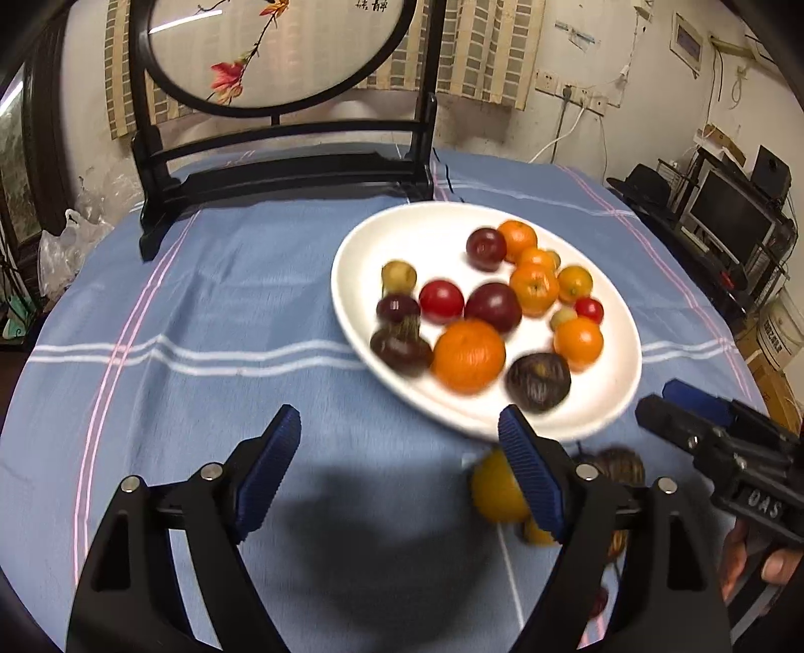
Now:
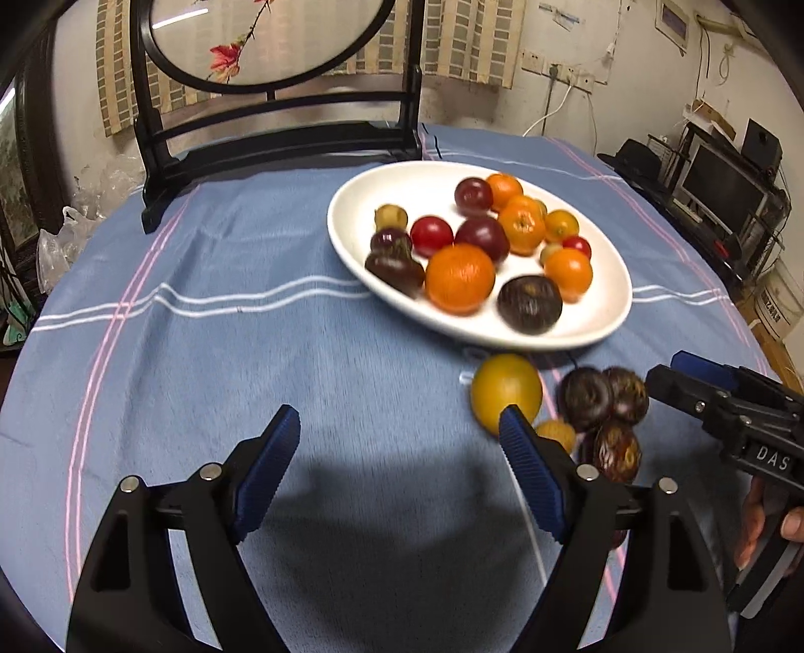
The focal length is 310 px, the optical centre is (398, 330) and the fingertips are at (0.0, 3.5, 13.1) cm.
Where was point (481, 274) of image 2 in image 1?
[492, 360]
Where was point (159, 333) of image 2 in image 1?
[157, 391]
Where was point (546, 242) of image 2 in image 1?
[559, 301]
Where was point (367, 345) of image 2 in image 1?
[371, 424]
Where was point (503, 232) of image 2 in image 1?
[515, 298]
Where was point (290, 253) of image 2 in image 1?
[292, 307]
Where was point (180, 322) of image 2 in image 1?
[178, 380]
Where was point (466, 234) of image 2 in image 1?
[478, 304]
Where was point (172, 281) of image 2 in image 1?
[169, 331]
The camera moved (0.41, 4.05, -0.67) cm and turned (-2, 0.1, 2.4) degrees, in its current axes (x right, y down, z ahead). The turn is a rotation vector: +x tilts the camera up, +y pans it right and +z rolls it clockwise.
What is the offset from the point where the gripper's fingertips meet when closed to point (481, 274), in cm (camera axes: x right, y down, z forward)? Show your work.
In image 1: (492, 360)
Lens distortion: small
Corrected for the turn = (492, 360) rotated by (2, -0.1, -2.4) degrees = (492, 345)
Shift in y = 345 - 274 = 71 px
Pixels from centre = 345 - 330 = 15 px
Depth = (focal length * move down - pixels from centre * move ahead) / shift = (310 * 4.05 - 15 * (-0.67)) / 71 = (1255.5 - (-10.05)) / 71 = 1265.55 / 71 = 17.8 cm
Right of the camera ~ 5.0 cm
Down from the camera ~ -3.3 cm
From the fingertips = (right, down, depth) - fingertips = (5.0, -3.3, 17.8) - (0.0, 3.5, 13.1) = (5.0, -6.8, 4.7) cm
Would the fingertips close on that exact spot? no
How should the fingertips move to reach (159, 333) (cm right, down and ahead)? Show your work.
In image 1: (157, 391)
Lens distortion: too large to triangulate
Depth ~ 16.9 cm
Right of the camera ~ -16.7 cm
Down from the camera ~ 0.2 cm
From the fingertips = (right, down, depth) - fingertips = (-16.7, 0.2, 16.9) - (0.0, 3.5, 13.1) = (-16.7, -3.3, 3.8) cm
Would the fingertips close on that exact spot? no
